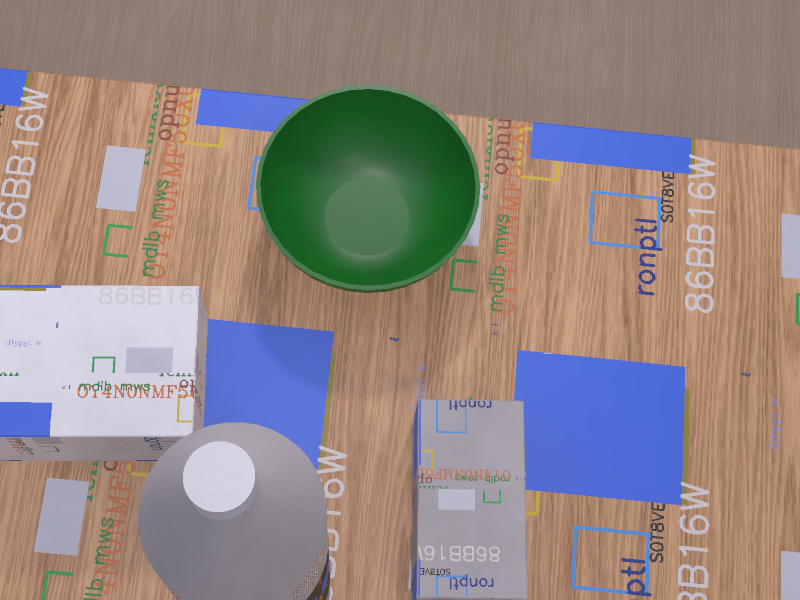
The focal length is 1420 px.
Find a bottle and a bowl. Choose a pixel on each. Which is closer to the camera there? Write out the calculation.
Bottle: pixel (236, 517), depth: about 60.1 cm
Bowl: pixel (368, 188), depth: about 97.1 cm
Compare the depths: 60.1 < 97.1
Closer: bottle
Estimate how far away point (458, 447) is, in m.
0.838
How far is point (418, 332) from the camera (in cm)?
94.2
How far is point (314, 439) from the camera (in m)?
0.915
